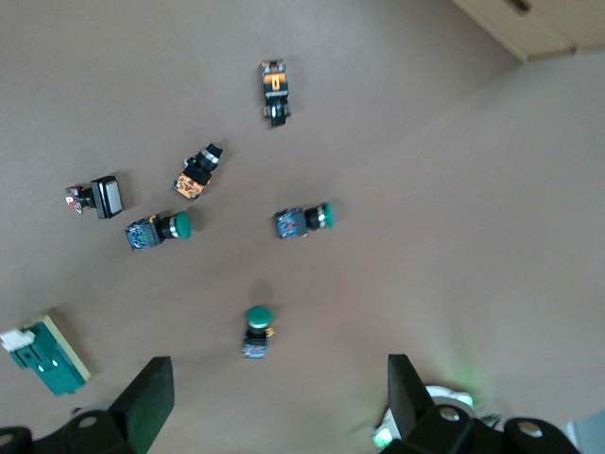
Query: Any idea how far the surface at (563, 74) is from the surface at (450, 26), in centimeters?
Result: 18.3 centimeters
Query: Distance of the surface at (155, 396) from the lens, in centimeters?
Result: 13.2 centimeters
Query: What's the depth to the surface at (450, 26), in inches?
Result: 18.4 inches
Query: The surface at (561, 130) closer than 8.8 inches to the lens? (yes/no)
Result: no
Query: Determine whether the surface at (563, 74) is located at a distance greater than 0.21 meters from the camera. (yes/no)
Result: yes
